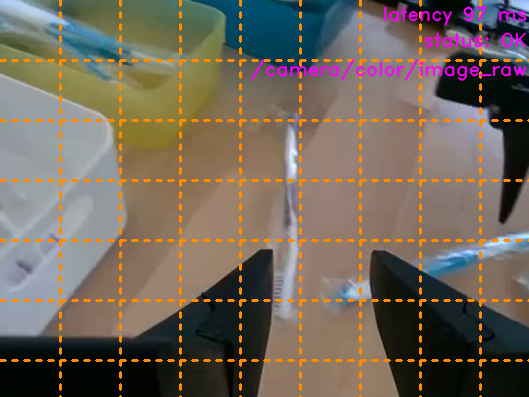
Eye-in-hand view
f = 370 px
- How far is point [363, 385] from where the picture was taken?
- 21.6 cm.
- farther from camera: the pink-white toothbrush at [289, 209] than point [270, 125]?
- No.
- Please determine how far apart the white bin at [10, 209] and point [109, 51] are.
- 15.2 cm.
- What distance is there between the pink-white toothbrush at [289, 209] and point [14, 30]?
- 25.3 cm.
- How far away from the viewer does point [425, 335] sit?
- 7.0 cm.
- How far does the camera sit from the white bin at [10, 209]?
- 24.6 cm.
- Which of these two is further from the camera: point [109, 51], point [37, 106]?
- Point [109, 51].
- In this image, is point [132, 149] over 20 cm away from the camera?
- Yes.
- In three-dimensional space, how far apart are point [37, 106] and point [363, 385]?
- 26.0 cm.
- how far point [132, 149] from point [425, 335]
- 28.6 cm.
